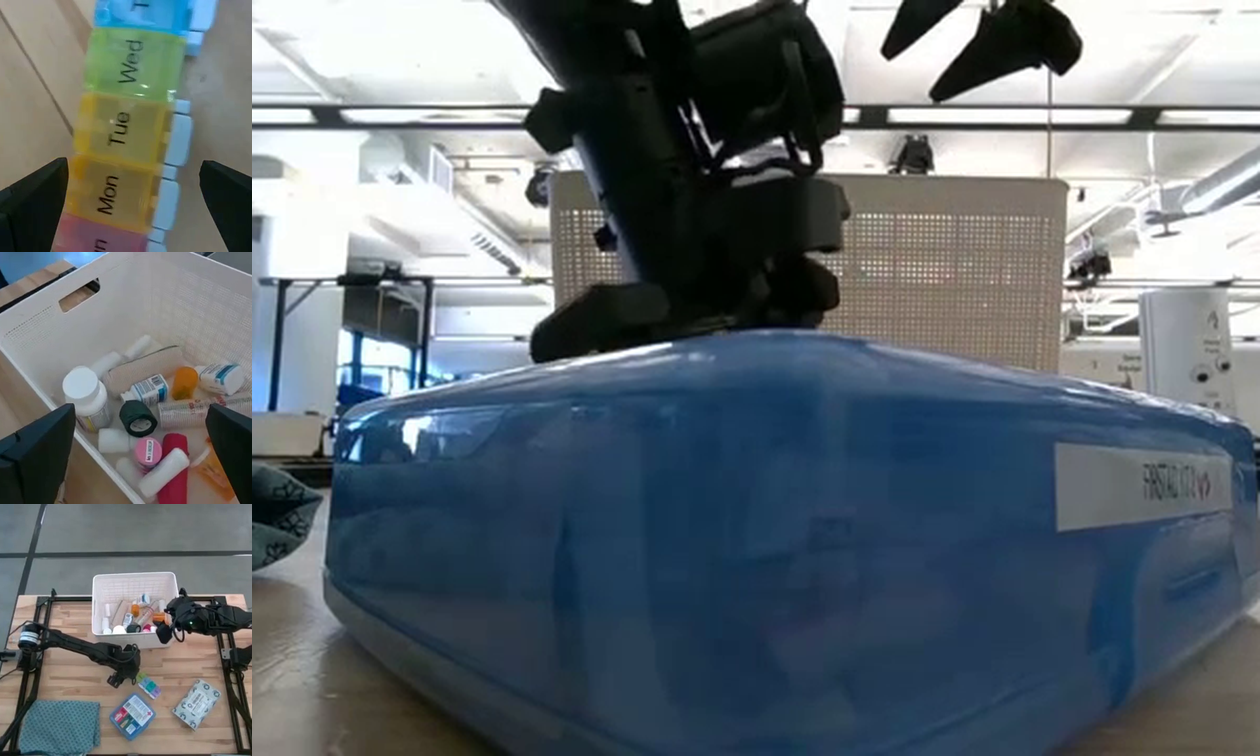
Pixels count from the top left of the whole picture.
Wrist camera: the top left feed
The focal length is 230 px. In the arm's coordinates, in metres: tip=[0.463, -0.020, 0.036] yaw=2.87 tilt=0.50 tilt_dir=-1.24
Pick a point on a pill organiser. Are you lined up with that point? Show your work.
Pill organiser: pixel (128, 140)
Spot straight below the gripper: (134, 167)
Error right in the image ~ -0.001 m
Error up in the image ~ 0.013 m
Image right, in the arm's axes = (cos(yaw), sin(yaw)) = (cos(2.87), sin(2.87)) = (-0.963, 0.268)
Image up, in the arm's axes = (-sin(yaw), cos(yaw)) = (-0.268, -0.963)
Move = error right * image right + error up * image up = -0.001 * (-0.963, 0.268) + 0.013 * (-0.268, -0.963) = (-0.003, -0.013) m
Target = tip + move = (0.463, -0.020) + (-0.003, -0.013) = (0.460, -0.033) m
Distance to move = sqrt((-0.003)**2 + (-0.013)**2) = 0.013 m
Lined up (within 0.02 m)? 0.013 < 0.02, so yes
